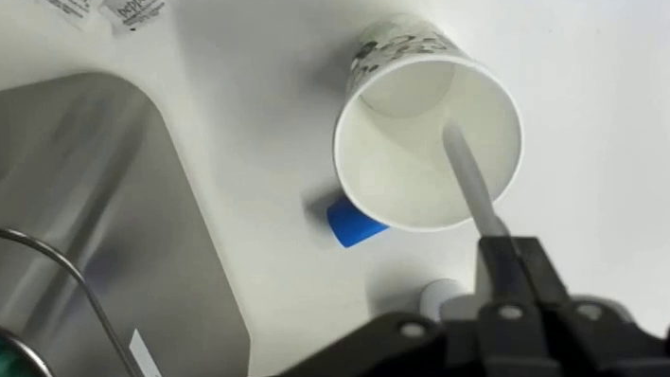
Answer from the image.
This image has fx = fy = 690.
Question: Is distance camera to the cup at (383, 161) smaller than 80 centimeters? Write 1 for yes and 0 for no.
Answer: 1

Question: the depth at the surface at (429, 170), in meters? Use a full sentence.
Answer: Along the camera's viewing axis, the surface at (429, 170) is 0.379 meters out.

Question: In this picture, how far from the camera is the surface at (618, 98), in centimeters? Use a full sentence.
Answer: From the viewpoint of this photo, the surface at (618, 98) is 43.0 centimeters away.

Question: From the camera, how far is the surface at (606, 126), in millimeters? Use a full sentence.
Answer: In this image, the depth of the surface at (606, 126) is roughly 440 millimeters.

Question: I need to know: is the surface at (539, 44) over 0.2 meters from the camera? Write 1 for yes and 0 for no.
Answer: 1

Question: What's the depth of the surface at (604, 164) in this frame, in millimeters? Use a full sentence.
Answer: Looking through the camera, the surface at (604, 164) is about 453 millimeters away.

